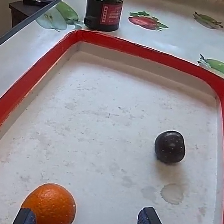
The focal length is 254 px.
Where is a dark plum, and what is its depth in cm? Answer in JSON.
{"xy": [170, 147], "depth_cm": 20.0}
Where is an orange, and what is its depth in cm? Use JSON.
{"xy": [52, 211], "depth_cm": 14.3}
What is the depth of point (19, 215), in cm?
11.1
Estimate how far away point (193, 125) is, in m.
0.249
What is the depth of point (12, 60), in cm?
26.9
